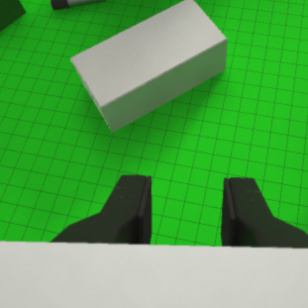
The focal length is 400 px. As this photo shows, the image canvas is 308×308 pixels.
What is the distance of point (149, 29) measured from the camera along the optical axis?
0.273 m

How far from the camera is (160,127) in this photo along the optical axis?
0.932 feet

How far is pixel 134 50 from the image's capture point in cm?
26.8

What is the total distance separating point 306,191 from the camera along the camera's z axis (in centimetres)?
25.3

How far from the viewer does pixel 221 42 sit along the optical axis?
26.3cm

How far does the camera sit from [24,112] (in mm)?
303
